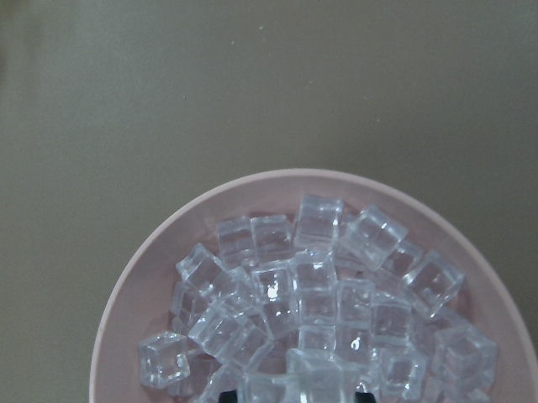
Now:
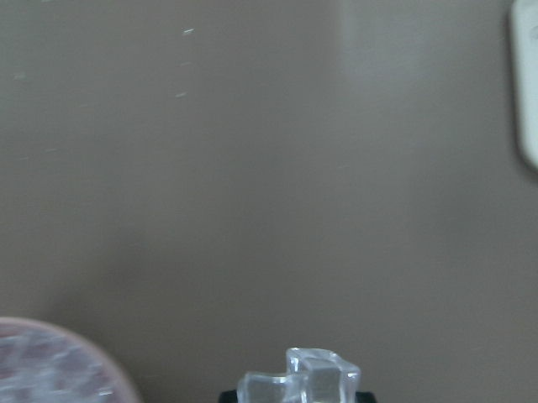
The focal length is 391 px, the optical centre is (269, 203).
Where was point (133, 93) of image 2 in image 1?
out of view
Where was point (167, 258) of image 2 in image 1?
[425, 134]
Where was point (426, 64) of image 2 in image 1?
out of view
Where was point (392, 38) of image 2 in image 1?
out of view
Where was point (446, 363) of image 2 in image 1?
out of view
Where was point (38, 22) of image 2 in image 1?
out of view
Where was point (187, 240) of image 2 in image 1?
[448, 110]
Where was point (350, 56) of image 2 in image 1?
out of view
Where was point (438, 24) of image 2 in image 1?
out of view
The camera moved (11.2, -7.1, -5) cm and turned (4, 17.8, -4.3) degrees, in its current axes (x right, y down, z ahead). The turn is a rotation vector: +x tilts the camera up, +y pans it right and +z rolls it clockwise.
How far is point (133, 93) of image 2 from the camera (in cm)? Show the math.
In image 1: out of view, so can't triangulate
Estimated depth ≈ 37.5 cm
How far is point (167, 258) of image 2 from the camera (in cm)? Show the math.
In image 1: (425, 134)
Lens distortion: small
Without the rotation = (425, 134) rotated by (-4, -17.8, 4.3) degrees = (299, 172)
Parallax in x = 299 − 167 = 132 px
Pixels from centre = 299 − 269 = 30 px
Depth = (focal length × move right − pixels from centre × move ahead) ÷ parallax = (391 × 11.2 − 30 × (-5)) ÷ 132 = (4379.2 − (-150)) ÷ 132 = 4529.2 ÷ 132 = 34.3 cm
